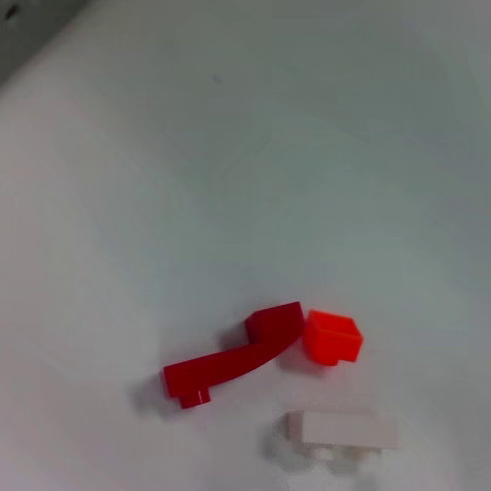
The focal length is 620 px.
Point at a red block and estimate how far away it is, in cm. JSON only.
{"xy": [275, 327], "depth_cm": 19.5}
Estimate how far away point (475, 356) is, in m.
0.223
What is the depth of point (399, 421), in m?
0.210
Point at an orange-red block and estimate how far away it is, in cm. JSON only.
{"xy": [331, 337], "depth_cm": 19.7}
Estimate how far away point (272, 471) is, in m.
0.196
